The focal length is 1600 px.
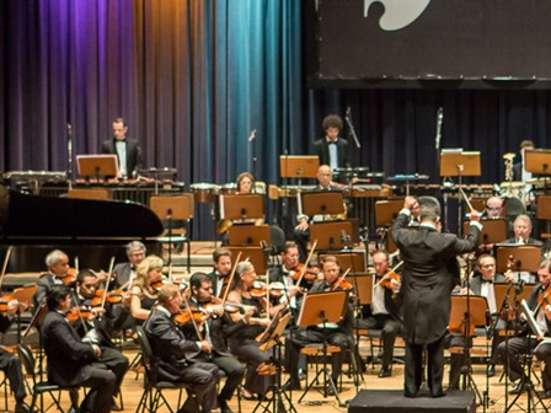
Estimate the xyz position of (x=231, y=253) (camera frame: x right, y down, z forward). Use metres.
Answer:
(-0.36, 0.39, 13.31)

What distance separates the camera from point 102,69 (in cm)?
2049

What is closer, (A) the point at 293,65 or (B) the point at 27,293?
(B) the point at 27,293

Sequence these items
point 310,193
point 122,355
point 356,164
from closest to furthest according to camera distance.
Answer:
point 122,355 < point 310,193 < point 356,164

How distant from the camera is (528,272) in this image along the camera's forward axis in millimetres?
13180

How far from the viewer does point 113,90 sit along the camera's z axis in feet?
67.2

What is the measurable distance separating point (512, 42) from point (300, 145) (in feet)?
9.94

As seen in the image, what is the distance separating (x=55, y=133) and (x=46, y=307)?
320 inches

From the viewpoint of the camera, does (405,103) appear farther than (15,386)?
Yes

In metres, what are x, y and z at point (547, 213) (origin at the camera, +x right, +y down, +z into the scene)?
(2.54, 0.06, 14.79)

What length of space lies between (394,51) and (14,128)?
4.85 metres

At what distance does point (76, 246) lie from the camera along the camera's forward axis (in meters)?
14.4

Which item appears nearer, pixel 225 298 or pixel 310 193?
pixel 225 298

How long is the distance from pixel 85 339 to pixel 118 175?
6509 millimetres

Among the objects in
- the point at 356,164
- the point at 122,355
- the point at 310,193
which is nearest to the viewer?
the point at 122,355

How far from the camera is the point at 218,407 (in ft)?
41.3

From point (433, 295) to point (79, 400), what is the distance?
3.23 m

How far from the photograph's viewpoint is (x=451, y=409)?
37.4 feet

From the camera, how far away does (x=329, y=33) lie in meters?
19.7

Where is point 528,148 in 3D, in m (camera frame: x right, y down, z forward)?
(2.57, -0.60, 16.16)

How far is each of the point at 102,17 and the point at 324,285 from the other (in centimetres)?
900

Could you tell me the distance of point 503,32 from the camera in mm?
19291

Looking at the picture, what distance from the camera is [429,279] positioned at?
11.6 meters
